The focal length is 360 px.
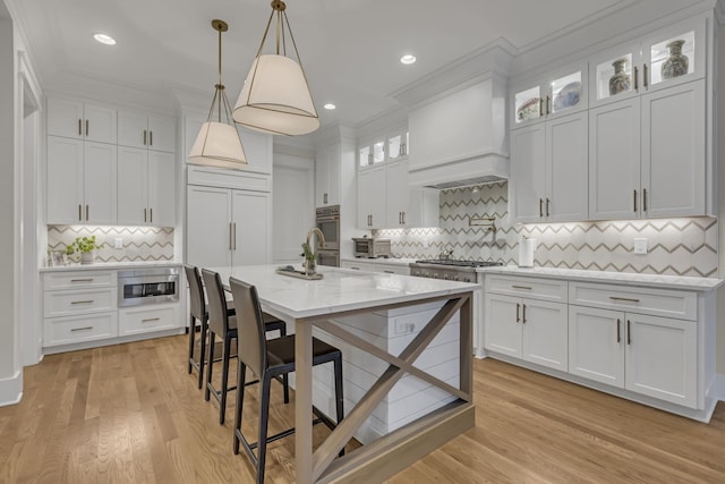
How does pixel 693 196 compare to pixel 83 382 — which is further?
pixel 83 382

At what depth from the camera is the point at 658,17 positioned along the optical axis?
264cm

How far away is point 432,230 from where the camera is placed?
4.80 m

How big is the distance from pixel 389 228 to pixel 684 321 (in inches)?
132

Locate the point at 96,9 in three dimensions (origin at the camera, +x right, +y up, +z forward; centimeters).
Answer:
(-203, 177, 271)

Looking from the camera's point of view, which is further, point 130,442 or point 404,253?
point 404,253

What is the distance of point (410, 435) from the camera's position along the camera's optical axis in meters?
1.93

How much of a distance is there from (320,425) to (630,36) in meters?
3.72

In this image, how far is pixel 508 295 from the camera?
10.9ft

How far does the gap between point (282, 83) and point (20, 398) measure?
300cm

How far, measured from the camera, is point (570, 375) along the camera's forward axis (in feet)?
9.72

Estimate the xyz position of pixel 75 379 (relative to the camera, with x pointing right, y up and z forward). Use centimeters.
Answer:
(-247, -118, 305)

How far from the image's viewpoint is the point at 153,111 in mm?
4516

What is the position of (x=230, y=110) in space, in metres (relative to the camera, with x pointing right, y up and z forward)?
(-1.73, 1.72, 4.65)

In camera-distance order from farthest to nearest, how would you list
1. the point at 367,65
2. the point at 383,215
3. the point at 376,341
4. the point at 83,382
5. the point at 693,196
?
the point at 383,215 > the point at 367,65 > the point at 83,382 > the point at 693,196 > the point at 376,341

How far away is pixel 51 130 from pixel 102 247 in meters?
1.40

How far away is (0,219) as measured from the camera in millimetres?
2531

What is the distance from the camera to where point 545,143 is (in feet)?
10.9

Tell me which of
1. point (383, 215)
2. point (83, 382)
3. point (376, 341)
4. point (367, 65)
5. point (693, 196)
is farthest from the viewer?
point (383, 215)

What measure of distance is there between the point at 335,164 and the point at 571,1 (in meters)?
3.70

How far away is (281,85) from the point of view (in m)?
1.95

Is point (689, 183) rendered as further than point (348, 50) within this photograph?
No

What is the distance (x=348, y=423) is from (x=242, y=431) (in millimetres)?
893
